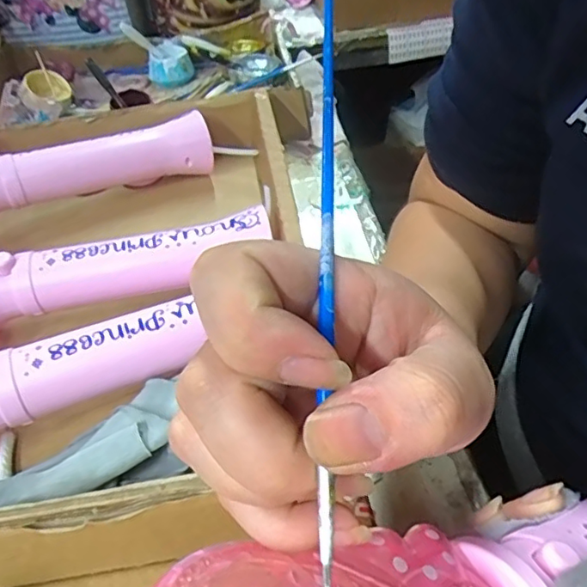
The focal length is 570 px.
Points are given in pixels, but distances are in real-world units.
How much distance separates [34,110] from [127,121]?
0.397 feet

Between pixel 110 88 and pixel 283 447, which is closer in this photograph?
pixel 283 447

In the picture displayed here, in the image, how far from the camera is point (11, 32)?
0.58 meters

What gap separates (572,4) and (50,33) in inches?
21.39

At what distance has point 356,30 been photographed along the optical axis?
26.42 inches

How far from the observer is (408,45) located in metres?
0.68

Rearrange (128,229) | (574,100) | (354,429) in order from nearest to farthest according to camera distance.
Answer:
(354,429) < (574,100) < (128,229)

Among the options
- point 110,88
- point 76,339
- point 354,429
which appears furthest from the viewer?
point 110,88

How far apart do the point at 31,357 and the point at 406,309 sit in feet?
0.68

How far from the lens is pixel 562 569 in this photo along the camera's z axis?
17.1 centimetres

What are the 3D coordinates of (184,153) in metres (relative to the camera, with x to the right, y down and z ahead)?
(-0.085, -0.108, 0.442)

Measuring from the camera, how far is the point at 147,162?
43.6 centimetres

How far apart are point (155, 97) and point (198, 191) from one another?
0.593 feet

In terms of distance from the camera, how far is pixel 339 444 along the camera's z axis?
12.1 centimetres

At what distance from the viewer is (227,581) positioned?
5.21 inches

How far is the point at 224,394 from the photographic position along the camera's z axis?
0.13 metres

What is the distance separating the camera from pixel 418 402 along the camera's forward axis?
122 mm

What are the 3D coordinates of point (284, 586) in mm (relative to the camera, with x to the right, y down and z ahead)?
(-2, 66, 129)

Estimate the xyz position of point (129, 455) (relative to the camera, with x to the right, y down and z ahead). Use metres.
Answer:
(-0.077, 0.076, 0.269)

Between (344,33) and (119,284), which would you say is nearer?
(119,284)

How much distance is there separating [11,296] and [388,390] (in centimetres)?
27.6

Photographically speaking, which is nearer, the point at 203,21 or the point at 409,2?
the point at 203,21

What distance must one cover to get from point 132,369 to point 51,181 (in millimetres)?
195
